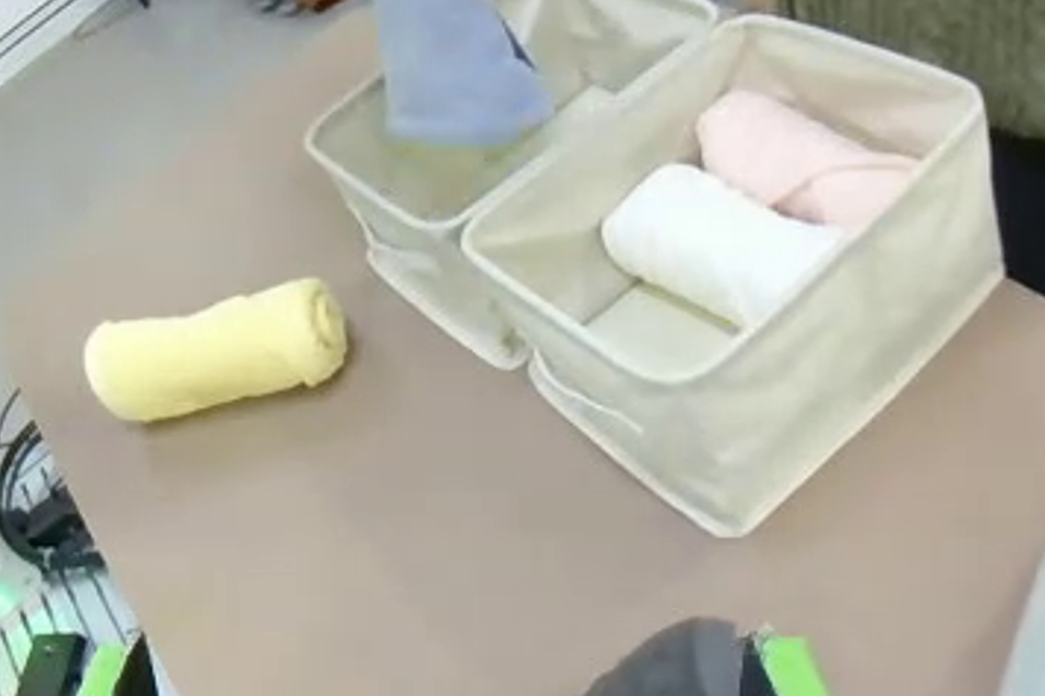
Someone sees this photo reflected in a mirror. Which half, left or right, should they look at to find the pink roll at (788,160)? left
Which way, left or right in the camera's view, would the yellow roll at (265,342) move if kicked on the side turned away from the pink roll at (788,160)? right
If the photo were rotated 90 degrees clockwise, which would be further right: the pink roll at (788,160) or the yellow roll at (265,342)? the pink roll
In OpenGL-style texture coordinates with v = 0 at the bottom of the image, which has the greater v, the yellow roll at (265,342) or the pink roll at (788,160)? the pink roll
